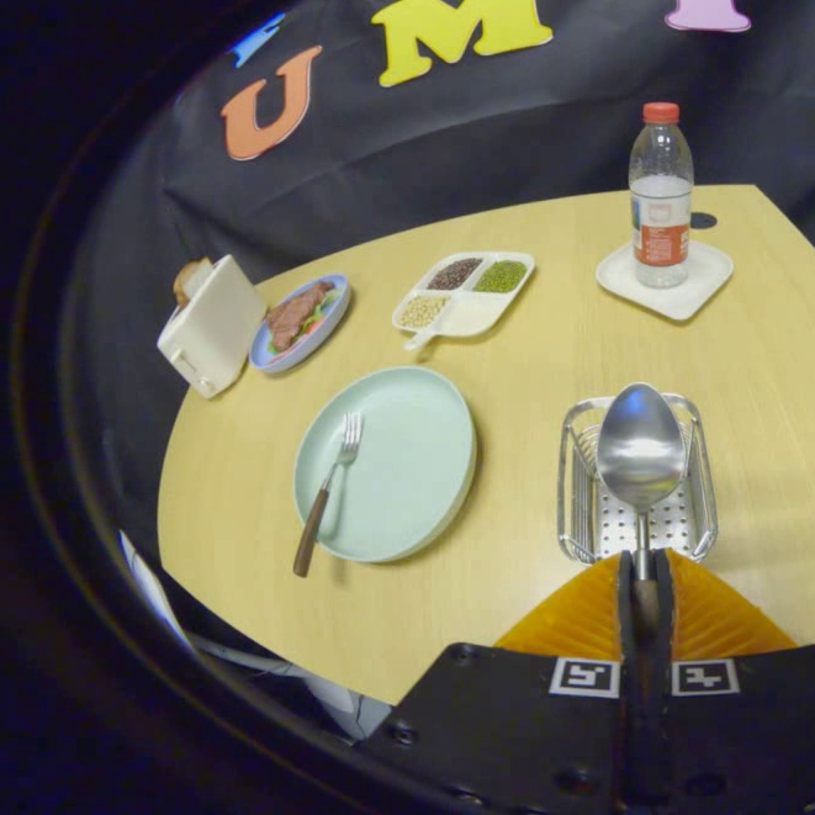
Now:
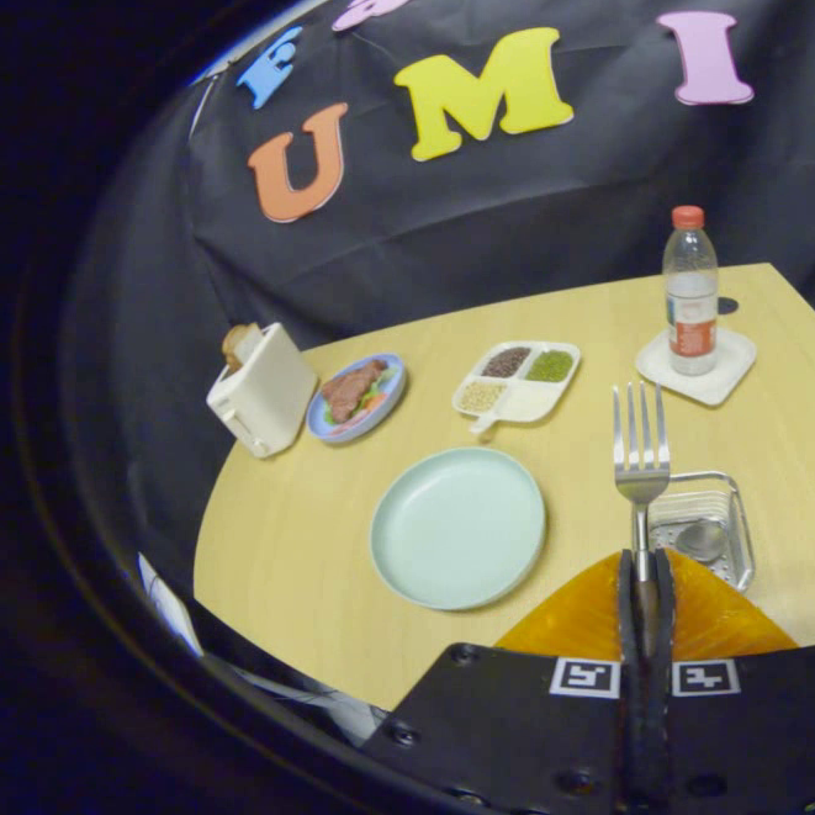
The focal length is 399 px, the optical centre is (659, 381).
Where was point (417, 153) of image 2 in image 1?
[384, 80]
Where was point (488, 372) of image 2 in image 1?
[434, 285]
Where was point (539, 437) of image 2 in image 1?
[480, 354]
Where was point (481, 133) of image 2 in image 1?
[453, 56]
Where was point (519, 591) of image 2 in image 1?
[446, 537]
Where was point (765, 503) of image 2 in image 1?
[733, 437]
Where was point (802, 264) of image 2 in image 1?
[789, 191]
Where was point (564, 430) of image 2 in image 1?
[507, 347]
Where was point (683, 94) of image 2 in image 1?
[674, 19]
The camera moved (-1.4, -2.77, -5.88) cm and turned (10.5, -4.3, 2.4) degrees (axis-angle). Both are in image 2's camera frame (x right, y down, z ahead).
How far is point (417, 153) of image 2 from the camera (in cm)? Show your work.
In image 1: (384, 80)
Lens distortion: too large to triangulate
Depth by eye ≈ 58.0 cm
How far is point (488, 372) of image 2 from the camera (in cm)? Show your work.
In image 1: (434, 285)
Lens distortion: too large to triangulate
Depth by eye ≈ 53.3 cm
